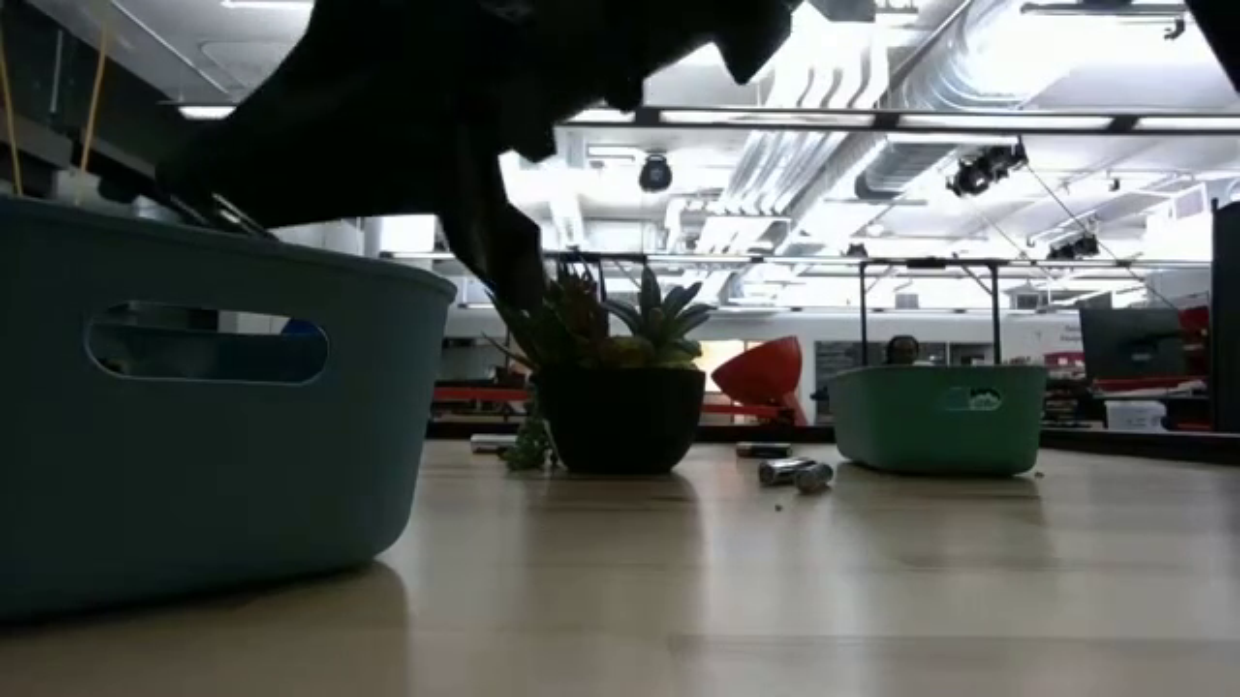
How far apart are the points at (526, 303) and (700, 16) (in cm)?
12.5
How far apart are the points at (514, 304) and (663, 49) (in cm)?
11.0
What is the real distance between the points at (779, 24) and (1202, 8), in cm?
29.7
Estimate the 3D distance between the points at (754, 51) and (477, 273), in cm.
14.5
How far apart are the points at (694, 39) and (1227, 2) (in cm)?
32.9
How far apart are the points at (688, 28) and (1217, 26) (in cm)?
33.9
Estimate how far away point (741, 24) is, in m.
0.25
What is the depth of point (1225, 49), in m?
0.36
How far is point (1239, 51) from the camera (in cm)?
35.2
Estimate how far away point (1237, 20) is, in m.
0.34
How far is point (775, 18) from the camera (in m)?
0.24
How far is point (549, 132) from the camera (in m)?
0.21
